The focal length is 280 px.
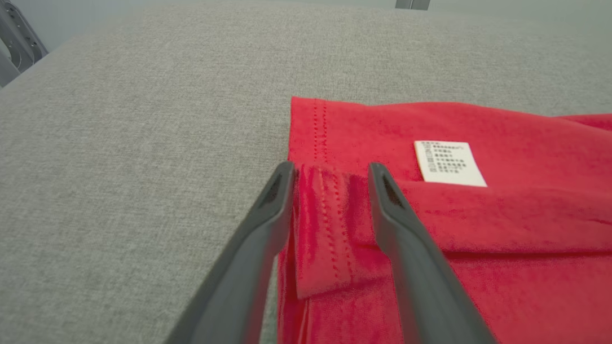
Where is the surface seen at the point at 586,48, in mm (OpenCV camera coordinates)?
(262, -115, 224)

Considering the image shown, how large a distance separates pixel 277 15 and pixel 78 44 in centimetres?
19.8

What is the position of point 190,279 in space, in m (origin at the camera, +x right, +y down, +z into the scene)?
(-0.048, 0.045, 0.121)

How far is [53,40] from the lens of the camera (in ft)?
2.505

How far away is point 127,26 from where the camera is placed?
0.281m

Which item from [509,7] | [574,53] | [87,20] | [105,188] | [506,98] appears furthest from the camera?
[87,20]

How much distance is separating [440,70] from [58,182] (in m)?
0.257

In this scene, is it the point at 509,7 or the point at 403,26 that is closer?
the point at 403,26

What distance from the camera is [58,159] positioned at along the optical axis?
165mm

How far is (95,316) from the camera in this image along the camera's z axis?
4.52 inches

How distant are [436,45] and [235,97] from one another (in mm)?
176

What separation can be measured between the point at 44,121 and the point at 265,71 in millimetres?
155

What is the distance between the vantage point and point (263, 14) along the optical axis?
28.2 centimetres

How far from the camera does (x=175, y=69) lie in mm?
216

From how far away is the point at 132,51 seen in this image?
24.2cm

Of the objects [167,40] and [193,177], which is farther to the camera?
[167,40]

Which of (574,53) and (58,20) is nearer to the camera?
(574,53)

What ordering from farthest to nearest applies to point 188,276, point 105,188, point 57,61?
point 57,61
point 105,188
point 188,276

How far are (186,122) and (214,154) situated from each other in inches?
1.44

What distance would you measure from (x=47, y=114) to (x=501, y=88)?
1.056ft

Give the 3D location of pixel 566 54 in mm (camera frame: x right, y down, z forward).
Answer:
(231, -103, 216)

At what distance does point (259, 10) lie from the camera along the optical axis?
290mm

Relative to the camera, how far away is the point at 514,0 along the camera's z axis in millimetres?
519
